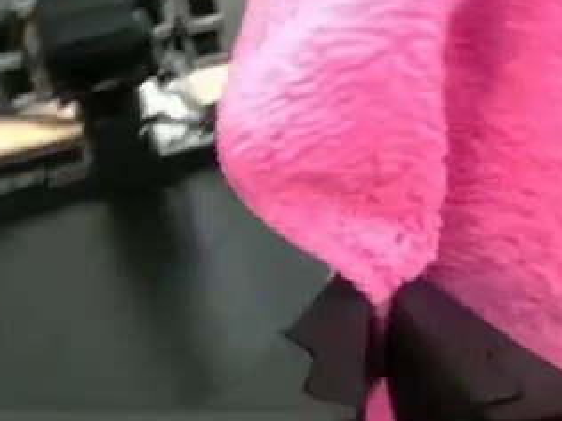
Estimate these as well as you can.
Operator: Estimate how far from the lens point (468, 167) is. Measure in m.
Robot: 0.105 meters.
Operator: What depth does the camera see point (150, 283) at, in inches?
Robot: 16.5 inches.
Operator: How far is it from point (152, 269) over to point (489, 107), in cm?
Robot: 35.8 centimeters.
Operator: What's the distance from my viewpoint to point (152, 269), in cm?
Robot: 43.1 centimeters.
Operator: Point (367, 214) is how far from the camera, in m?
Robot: 0.093 meters.
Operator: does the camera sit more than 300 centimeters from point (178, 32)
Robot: No.
